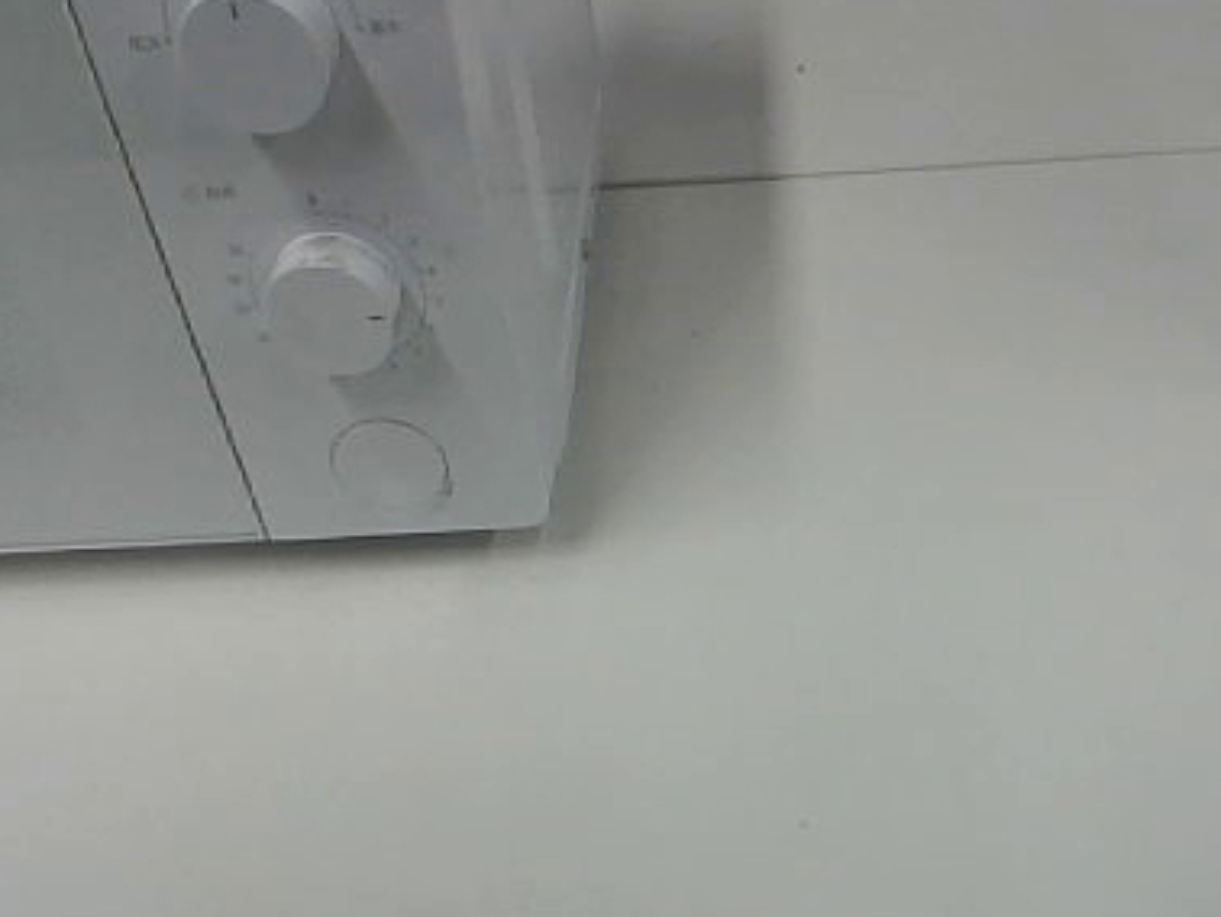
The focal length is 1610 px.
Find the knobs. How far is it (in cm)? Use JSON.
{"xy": [331, 295], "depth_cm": 44.1}
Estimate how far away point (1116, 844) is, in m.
0.441
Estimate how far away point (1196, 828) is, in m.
0.444
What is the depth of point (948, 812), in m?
0.450
